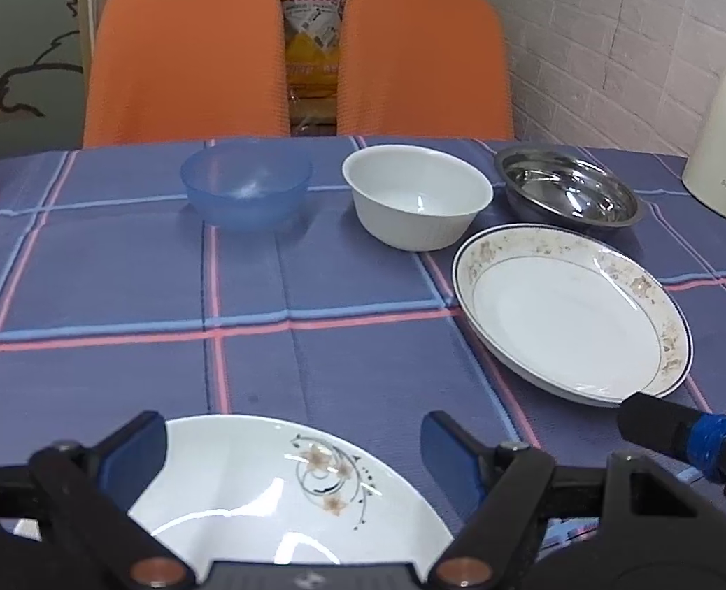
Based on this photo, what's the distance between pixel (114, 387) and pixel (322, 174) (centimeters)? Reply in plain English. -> distance from pixel (114, 387) to pixel (322, 174) is roughly 28.4 cm
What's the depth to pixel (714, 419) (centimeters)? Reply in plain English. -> Pixel (714, 419) has a depth from the camera of 21.4 cm.
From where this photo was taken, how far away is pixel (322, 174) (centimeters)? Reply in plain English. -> Pixel (322, 174) lies at roughly 46.7 cm from the camera.
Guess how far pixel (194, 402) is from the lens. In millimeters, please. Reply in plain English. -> The range from the camera to pixel (194, 402) is 256 mm.
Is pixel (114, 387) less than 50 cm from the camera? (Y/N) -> Y
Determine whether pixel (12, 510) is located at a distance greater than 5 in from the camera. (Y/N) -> N
